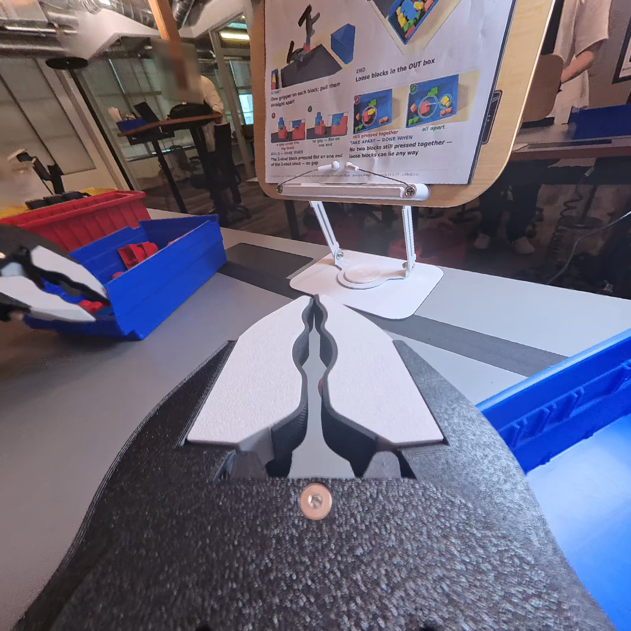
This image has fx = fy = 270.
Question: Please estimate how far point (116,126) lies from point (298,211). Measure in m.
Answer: 4.27m.

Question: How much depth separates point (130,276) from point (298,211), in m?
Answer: 3.05m.

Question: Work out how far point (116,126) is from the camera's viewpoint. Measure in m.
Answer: 4.86m.

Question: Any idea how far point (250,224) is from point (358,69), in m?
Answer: 3.42m.

